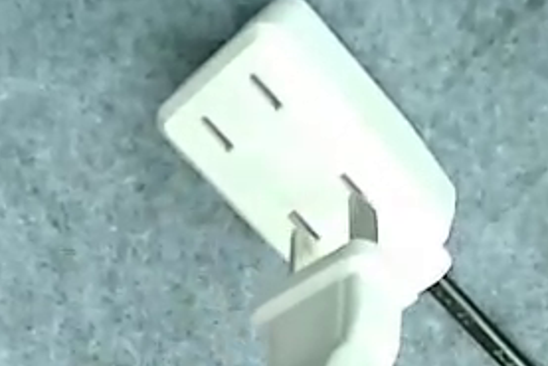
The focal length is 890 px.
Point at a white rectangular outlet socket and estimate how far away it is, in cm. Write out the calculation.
Location: (283, 119)
Endpoints: (217, 51), (436, 277)
Span in the image = sqrt((436 - 217)^2 + (277 - 51)^2) = 315 px
True span: about 5.4 cm
Distance = focal length * true span / span in the image = 890 * 5.4 / 315 = 15.3 cm
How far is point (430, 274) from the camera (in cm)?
16.0
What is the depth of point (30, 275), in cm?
18.9
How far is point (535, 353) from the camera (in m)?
0.181
